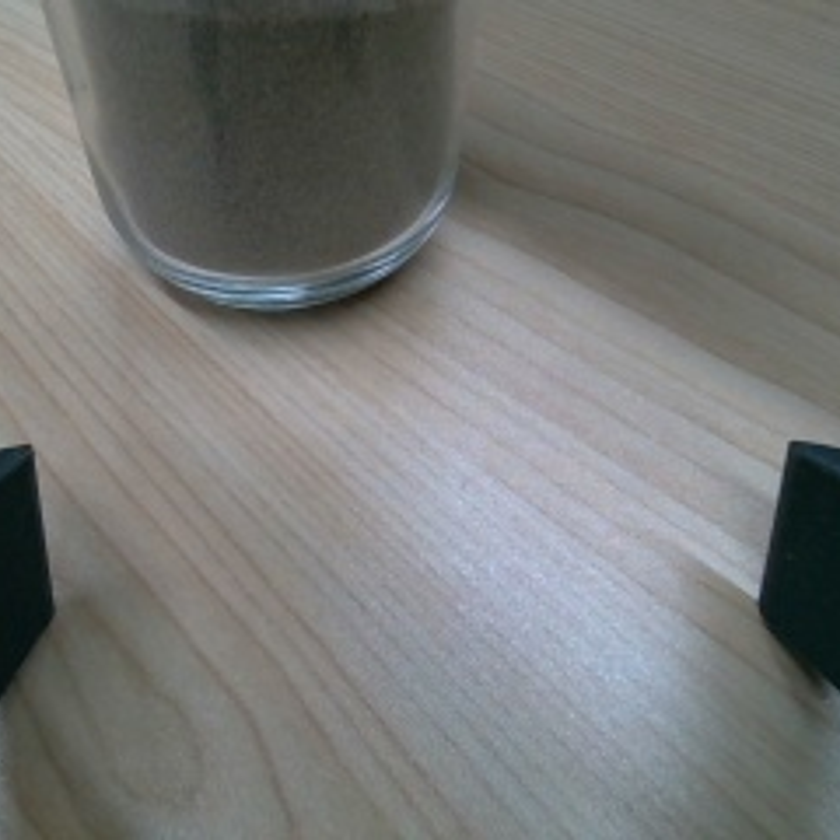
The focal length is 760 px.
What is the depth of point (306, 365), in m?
0.145
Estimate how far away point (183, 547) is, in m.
0.121
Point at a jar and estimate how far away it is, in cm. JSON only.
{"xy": [267, 106], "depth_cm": 11.8}
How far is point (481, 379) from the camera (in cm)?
14.3
